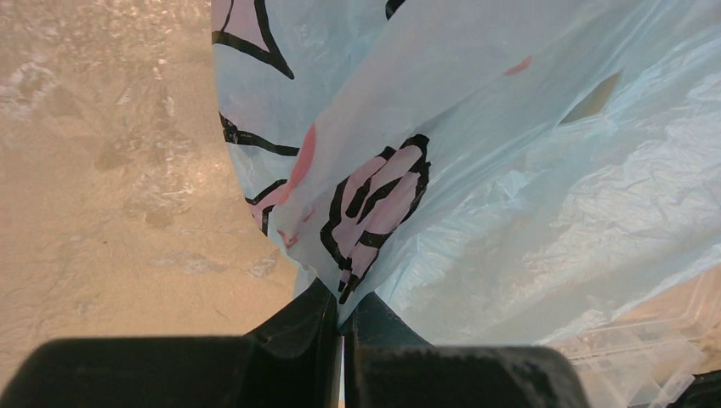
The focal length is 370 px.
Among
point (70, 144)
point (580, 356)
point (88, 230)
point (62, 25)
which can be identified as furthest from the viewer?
point (580, 356)

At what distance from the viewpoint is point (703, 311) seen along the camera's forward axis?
12.98 inches

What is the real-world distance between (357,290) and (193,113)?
11.9 cm

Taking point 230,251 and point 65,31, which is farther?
point 230,251

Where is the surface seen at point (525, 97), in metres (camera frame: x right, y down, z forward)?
(0.083, -0.057, 0.189)

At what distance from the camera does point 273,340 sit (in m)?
0.071

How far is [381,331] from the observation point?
7.9cm

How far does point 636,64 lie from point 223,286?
270 millimetres

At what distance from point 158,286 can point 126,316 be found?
1.32 inches

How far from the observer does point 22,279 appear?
199 millimetres

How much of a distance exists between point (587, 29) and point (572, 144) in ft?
0.221

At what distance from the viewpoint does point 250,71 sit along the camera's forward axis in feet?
0.525

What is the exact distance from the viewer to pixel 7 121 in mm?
157

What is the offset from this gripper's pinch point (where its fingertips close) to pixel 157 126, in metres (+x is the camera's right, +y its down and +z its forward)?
(-0.089, -0.062, 0.020)

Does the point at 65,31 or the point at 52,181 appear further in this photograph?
the point at 52,181

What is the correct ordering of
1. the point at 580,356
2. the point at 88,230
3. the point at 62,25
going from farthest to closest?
the point at 580,356
the point at 88,230
the point at 62,25

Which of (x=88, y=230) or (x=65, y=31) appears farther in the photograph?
(x=88, y=230)

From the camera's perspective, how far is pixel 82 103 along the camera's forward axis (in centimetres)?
15.8

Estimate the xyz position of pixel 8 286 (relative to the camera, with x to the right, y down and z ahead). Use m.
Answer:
(-0.198, 0.044, 0.200)

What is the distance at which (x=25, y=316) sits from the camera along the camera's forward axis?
21.3 centimetres

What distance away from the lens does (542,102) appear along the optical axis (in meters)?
0.194

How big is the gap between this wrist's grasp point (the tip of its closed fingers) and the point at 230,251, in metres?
0.096

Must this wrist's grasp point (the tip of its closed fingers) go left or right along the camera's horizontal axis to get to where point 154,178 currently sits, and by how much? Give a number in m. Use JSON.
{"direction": "left", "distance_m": 0.098}

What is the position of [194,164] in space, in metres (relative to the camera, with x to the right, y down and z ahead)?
(-0.086, -0.021, 0.181)

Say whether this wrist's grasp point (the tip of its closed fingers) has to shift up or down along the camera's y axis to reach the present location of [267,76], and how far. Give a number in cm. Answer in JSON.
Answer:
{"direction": "up", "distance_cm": 8.3}

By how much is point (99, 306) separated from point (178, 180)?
0.104 m

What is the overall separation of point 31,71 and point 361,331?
17.5 centimetres
